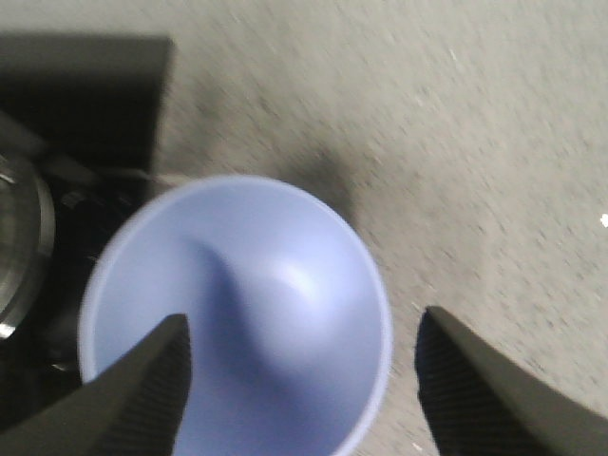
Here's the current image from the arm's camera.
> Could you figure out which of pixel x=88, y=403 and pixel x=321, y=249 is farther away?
pixel x=321, y=249
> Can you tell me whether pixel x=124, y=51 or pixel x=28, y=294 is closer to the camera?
pixel x=28, y=294
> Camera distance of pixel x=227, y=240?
about 26.4 cm
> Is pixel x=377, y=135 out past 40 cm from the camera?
no
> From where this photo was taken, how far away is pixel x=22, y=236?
about 31.5 cm
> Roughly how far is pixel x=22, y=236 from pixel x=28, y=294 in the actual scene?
about 4.0 cm
